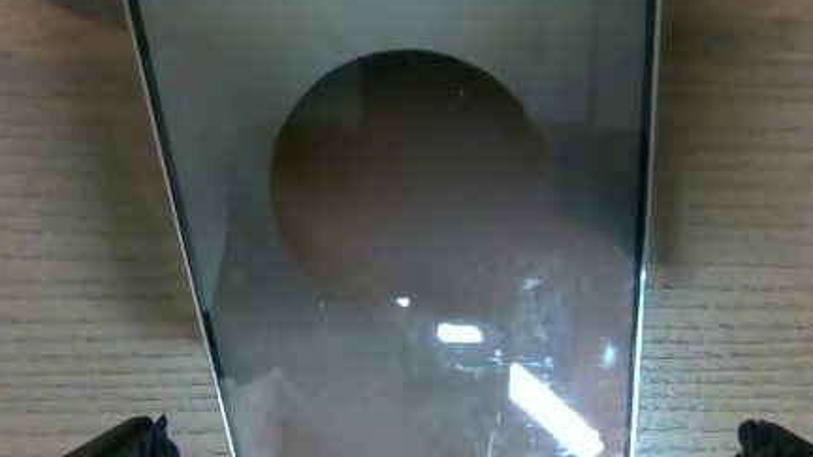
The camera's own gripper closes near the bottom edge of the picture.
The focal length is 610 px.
**Question:** How far is the phone at (424, 183) beyond where the jaws currently end, along the gripper axis? Answer in mm. Just the number.
**Answer:** 30

**Question:** How far up or down in the gripper frame must the TCP shift to be aligned with the phone at (424, 183)? Answer in mm.
**Answer:** up by 34

